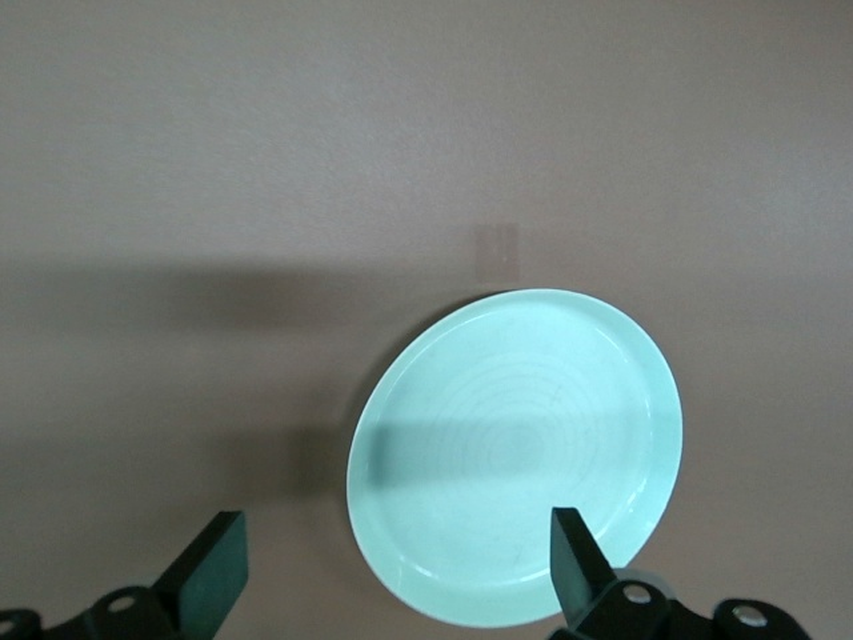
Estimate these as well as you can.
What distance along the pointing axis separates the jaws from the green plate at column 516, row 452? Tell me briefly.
0.112 m.

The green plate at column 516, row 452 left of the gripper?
no

